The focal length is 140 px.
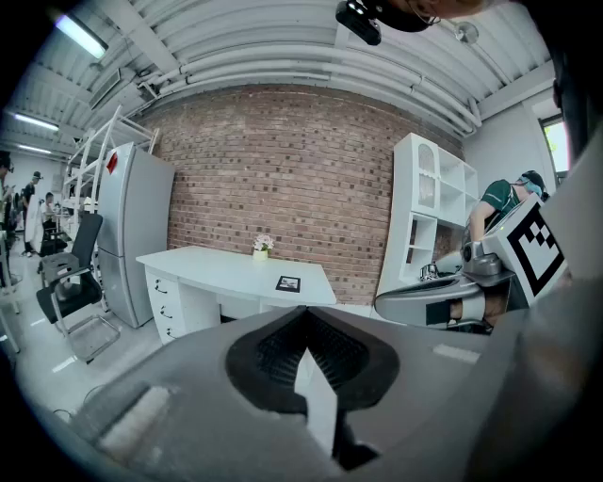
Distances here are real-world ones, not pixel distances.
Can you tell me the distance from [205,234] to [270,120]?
48.12 inches

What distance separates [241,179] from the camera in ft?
3.684

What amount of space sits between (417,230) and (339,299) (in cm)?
95.5

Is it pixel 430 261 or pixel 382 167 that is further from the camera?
pixel 382 167

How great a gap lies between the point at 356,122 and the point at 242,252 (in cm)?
160.6

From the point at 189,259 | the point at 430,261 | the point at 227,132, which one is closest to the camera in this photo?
the point at 189,259

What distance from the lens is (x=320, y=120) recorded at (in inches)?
42.69

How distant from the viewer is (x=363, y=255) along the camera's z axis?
1191 mm

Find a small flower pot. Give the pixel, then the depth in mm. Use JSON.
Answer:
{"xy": [261, 247], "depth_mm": 990}

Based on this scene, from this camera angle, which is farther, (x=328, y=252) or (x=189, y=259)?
(x=328, y=252)

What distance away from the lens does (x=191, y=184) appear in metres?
1.117

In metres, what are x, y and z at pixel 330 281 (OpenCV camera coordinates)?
(0.242, 0.385, 1.204)

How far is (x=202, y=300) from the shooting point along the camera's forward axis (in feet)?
2.808

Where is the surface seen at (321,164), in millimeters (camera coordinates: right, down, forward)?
(161, -621, 1121)

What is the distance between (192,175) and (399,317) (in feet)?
5.493

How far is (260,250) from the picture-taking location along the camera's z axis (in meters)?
1.013

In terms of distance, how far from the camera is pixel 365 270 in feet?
3.945

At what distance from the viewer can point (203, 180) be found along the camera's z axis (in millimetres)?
1117
